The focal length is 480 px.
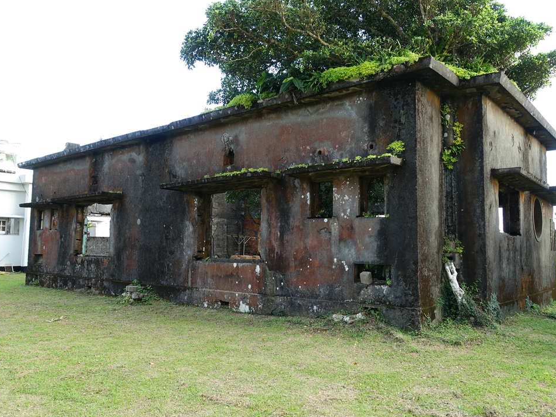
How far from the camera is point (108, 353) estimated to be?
6.08 metres

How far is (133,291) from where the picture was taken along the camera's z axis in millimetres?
10666

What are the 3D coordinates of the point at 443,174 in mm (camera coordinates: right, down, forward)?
(2811, -576, 8132)

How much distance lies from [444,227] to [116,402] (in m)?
5.87

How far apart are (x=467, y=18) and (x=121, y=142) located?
838 cm

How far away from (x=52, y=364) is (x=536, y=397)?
5095mm

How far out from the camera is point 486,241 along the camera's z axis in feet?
25.5

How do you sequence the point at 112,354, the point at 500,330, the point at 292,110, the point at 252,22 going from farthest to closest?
the point at 252,22 > the point at 292,110 > the point at 500,330 > the point at 112,354

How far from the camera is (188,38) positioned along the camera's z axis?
12.2m

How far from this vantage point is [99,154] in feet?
42.4

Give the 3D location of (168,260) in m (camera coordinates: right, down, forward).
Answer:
(-2.42, 1.15, 10.66)

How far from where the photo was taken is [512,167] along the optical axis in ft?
29.4

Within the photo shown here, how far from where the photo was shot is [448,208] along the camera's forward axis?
8.12 metres

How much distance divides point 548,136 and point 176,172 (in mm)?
8672

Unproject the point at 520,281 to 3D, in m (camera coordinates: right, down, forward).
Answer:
(4.74, 1.42, 9.34)

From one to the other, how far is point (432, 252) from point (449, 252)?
22.6 inches

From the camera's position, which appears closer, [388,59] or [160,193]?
[388,59]

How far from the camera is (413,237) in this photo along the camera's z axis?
724cm

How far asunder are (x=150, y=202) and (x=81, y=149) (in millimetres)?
3436

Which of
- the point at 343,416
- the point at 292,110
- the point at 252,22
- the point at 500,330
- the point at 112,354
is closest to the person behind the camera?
the point at 343,416

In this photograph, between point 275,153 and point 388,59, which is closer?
point 388,59

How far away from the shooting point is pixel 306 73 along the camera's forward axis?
8683 millimetres
